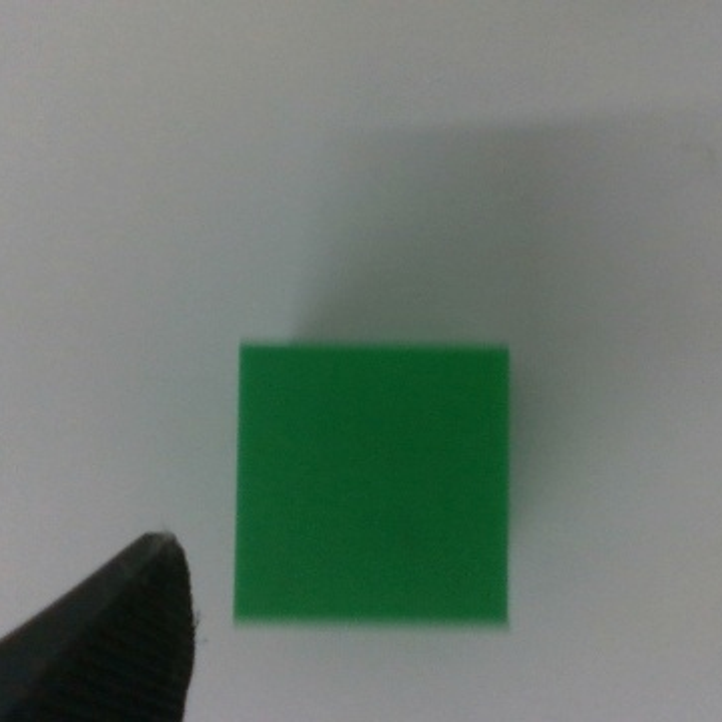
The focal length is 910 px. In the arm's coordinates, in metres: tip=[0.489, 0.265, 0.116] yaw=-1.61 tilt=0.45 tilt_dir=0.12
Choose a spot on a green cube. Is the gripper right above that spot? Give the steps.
Green cube: at (372, 482)
Going straight down, the gripper lands at: (470, 551)
Offset right in the picture ≈ -0.018 m
Offset up in the picture ≈ 0.013 m
Picture right, in the arm's axes = (cos(yaw), sin(yaw)) = (cos(-1.61), sin(-1.61)) = (-0.039, -0.999)
Picture up, in the arm's axes = (-sin(yaw), cos(yaw)) = (0.999, -0.039)
Move = offset right × picture right + offset up × picture up = -0.018 × (-0.039, -0.999) + 0.013 × (0.999, -0.039) = (0.014, 0.017) m
Goal = tip + move = (0.489, 0.265) + (0.014, 0.017) = (0.503, 0.282) m
Length of the move = √(0.014² + 0.017²) = 0.022 m
Lined up (within 0.02 m)? 0.022 ≥ 0.02, so no
